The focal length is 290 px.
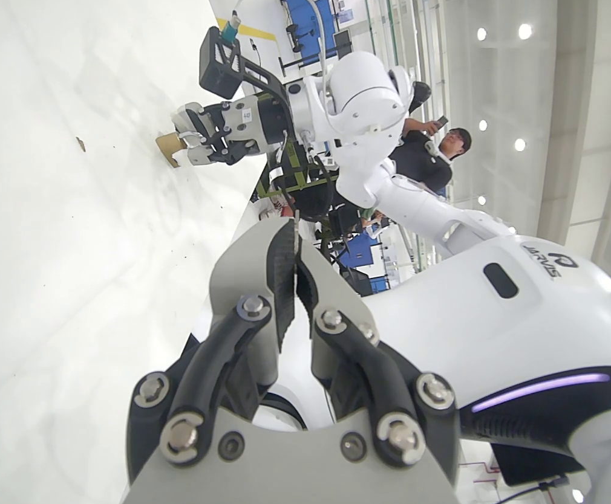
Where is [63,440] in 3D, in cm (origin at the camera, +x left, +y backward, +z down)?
(18.0, -20.1, 14.1)

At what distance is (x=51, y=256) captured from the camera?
0.711 feet

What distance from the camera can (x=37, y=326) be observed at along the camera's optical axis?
19.9cm

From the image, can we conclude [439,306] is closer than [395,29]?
Yes

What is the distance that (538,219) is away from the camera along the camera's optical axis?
188.81 inches

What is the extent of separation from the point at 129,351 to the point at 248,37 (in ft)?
11.759

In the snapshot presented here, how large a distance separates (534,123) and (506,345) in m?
5.320

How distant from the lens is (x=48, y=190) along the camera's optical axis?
0.223 metres

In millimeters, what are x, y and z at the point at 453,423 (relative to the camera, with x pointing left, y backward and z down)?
(-34, -66, 40)

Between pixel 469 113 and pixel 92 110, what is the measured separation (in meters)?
6.139

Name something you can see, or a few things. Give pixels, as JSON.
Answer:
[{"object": "key", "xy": [296, 222]}]

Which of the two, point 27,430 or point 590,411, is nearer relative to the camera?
point 27,430

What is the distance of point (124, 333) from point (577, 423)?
48.9 centimetres

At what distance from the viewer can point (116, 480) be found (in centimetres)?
23.6

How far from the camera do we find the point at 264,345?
0.088m

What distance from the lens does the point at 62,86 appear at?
0.811ft

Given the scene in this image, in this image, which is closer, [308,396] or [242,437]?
[242,437]

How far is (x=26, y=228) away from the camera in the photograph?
20.2 centimetres
